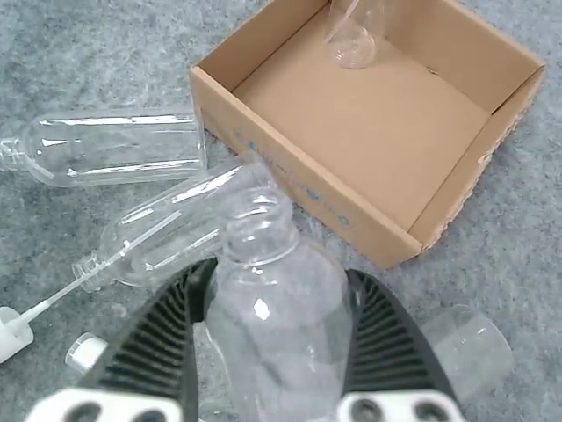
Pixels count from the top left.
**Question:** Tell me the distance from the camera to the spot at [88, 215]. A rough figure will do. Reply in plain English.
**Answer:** The picture puts the spot at [88, 215] at a depth of 234 millimetres.

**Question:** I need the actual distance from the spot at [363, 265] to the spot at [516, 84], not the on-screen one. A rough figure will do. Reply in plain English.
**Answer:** A string stretched from the spot at [363, 265] to the spot at [516, 84] would measure 164 millimetres.

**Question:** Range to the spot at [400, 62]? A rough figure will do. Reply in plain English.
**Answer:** The distance from the camera to the spot at [400, 62] is 308 millimetres.

